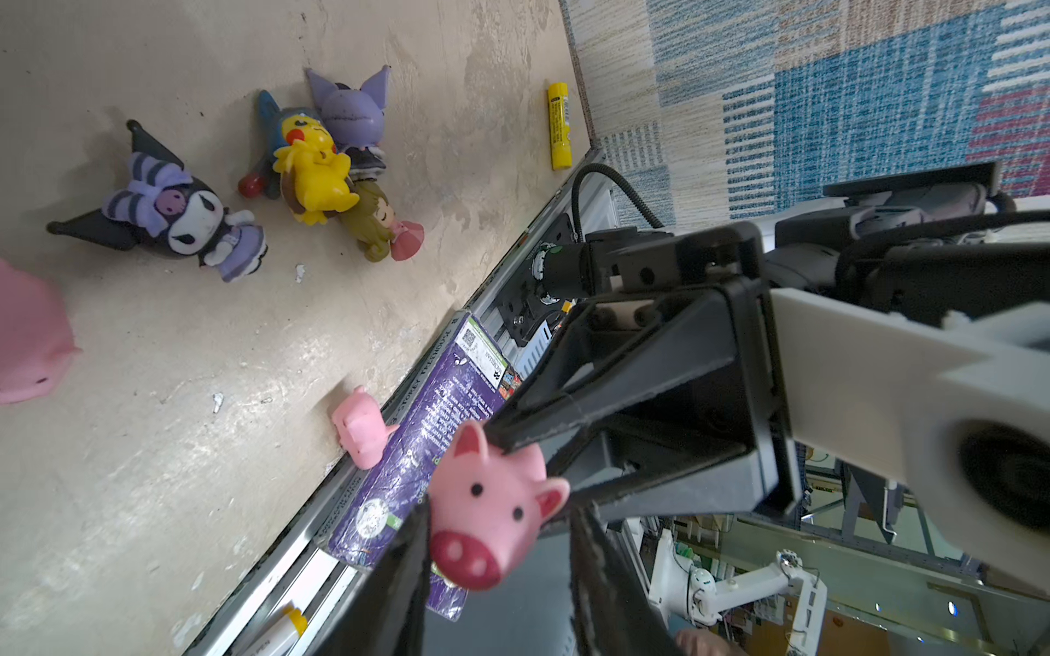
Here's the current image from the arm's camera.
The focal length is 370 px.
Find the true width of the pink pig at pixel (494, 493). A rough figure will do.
3 cm

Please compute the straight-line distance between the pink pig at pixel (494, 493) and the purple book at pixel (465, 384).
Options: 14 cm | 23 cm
23 cm

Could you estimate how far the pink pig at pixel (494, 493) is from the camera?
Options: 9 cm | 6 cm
9 cm

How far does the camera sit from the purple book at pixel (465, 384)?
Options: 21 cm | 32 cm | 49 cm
32 cm

